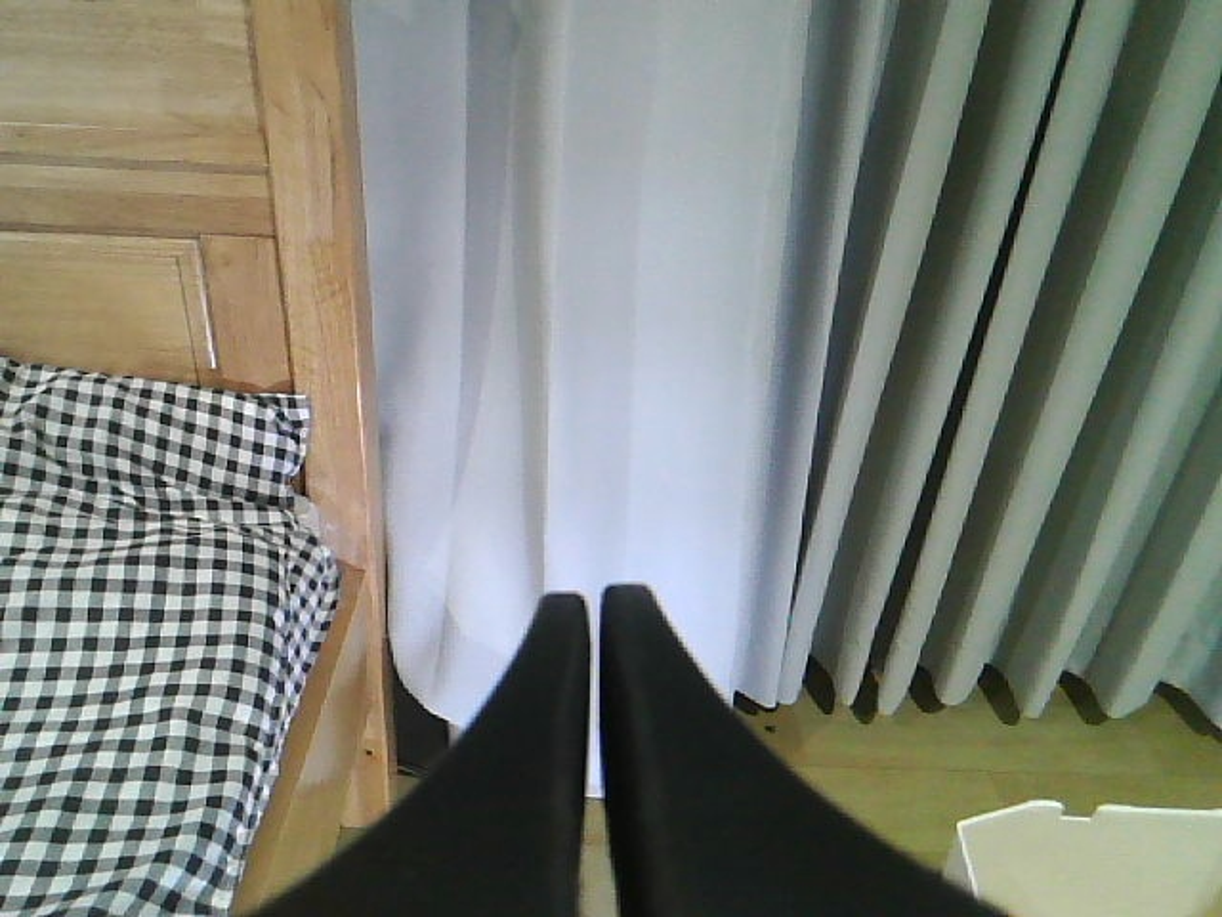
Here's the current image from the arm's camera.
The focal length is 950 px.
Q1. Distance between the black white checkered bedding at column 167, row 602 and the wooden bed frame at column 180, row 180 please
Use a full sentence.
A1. The distance of the black white checkered bedding at column 167, row 602 from the wooden bed frame at column 180, row 180 is about 34.1 cm.

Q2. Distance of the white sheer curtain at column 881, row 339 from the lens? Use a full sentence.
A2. The estimated depth of the white sheer curtain at column 881, row 339 from the camera is 106.9 cm.

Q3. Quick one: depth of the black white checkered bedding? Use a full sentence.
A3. Seen from the camera, the black white checkered bedding lies at a depth of 69.7 cm.

